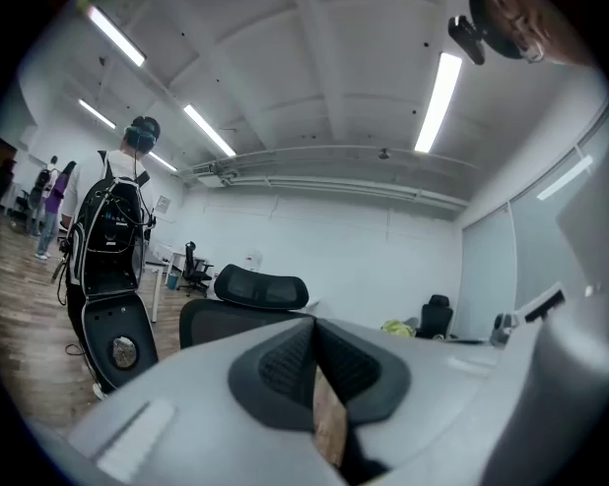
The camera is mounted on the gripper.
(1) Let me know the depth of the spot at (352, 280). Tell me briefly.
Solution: Close to 2.47 m.
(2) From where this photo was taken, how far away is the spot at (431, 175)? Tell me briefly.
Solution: The camera is 2.27 m from the spot at (431, 175).
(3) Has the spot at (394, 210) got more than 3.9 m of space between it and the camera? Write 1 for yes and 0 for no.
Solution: 0
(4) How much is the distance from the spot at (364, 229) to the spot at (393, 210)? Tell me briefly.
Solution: roughly 0.74 m
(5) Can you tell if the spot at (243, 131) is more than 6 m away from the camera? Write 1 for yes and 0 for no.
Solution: 0
